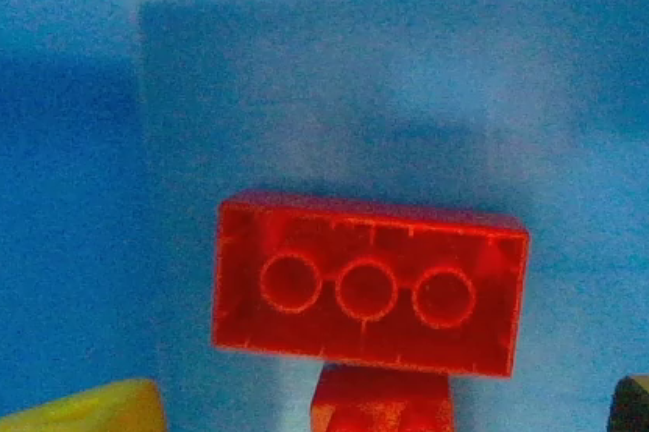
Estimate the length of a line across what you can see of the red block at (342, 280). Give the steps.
Real size ~ 6.5 cm
Edges: (217, 269), (520, 298)
Apparent size = sqrt((520 - 217)**2 + (298 - 269)**2) = 304 px
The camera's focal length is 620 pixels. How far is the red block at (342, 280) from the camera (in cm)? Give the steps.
Distance = focal length * real size / apparent size = 620 * 6.5 / 304 = 13.3 cm
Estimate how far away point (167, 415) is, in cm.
15.7
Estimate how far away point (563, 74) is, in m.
0.14
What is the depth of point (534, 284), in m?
0.15
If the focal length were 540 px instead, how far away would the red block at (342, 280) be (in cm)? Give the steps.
Distance = focal length * real size / apparent size = 540 * 6.5 / 304 = 11.5 cm
